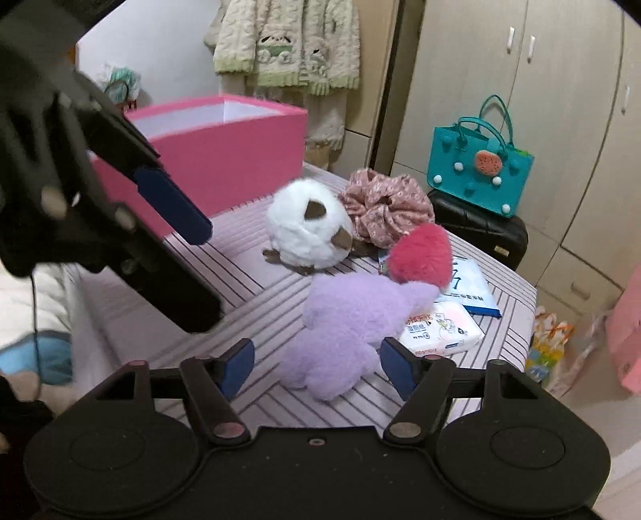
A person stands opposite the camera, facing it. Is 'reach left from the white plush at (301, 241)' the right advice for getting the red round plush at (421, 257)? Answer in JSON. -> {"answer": "yes"}
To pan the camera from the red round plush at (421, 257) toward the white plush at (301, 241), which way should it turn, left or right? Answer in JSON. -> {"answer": "left"}
